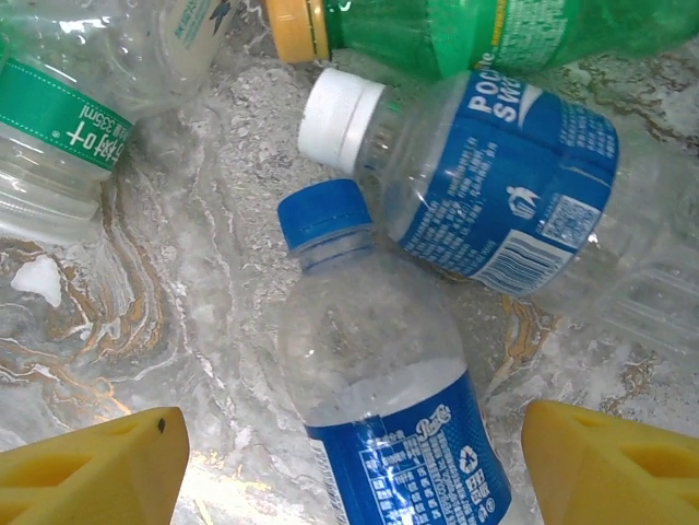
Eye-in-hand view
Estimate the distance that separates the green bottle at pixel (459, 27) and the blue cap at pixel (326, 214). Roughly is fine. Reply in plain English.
Taking depth into account, the green bottle at pixel (459, 27) and the blue cap at pixel (326, 214) are 69 mm apart.
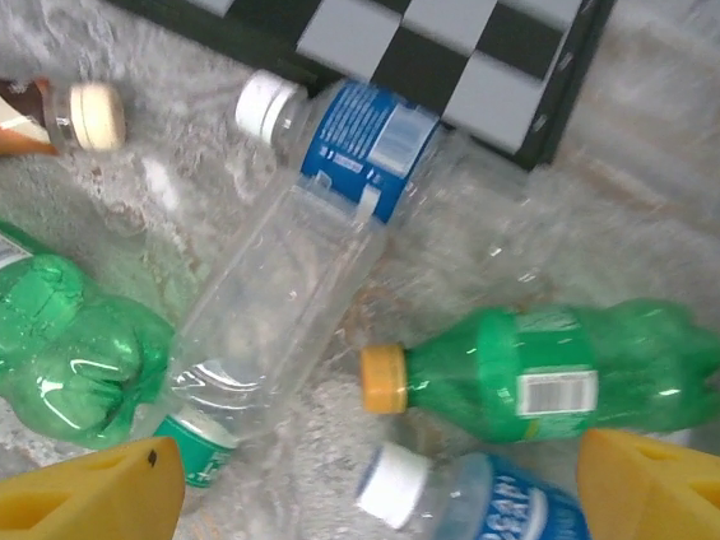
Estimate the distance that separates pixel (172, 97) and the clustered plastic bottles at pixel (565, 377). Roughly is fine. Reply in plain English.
Taking depth into account, pixel (172, 97) and the clustered plastic bottles at pixel (565, 377) are 246 mm apart.
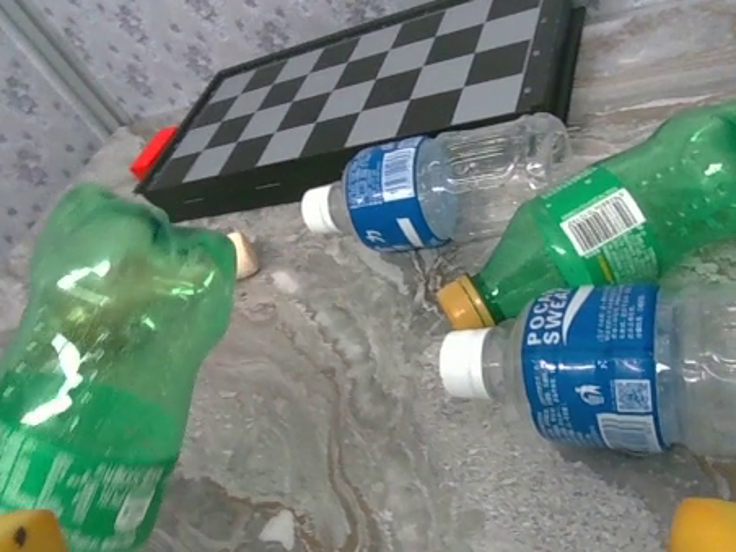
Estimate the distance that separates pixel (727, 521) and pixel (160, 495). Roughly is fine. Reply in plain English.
Taking depth into account, pixel (727, 521) and pixel (160, 495) are 168 mm apart.
